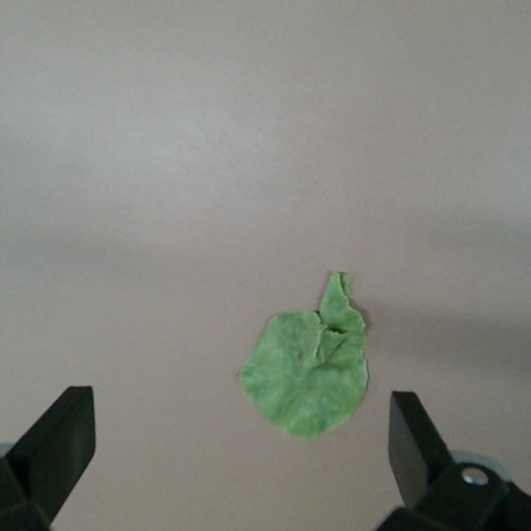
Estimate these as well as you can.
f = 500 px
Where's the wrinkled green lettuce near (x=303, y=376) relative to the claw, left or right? right
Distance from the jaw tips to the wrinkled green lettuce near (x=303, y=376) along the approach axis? 10.2 inches
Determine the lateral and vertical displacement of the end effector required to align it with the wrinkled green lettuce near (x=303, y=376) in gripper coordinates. 1.4 inches to the right, 3.5 inches down
